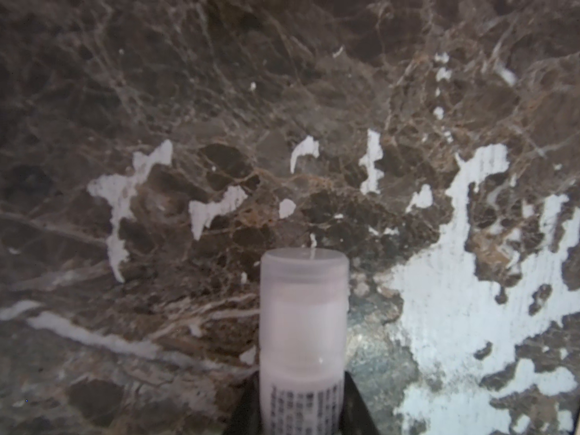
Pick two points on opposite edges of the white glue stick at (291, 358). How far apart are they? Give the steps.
True size ≈ 2.3 cm
Opposite edges: (260, 358), (344, 360)
Size in pixels = √((344 − 260)² + (360 − 358)²) = 84 px
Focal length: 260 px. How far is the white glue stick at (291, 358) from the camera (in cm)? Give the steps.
Distance = focal length × true size / size in pixels = 260 × 2.3 / 84 = 7.1 cm
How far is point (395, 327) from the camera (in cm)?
10.5
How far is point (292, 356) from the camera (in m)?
0.067
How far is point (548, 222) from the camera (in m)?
0.111
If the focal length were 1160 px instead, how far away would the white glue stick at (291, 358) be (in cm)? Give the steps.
Distance = focal length × true size / size in pixels = 1160 × 2.3 / 84 = 31.8 cm
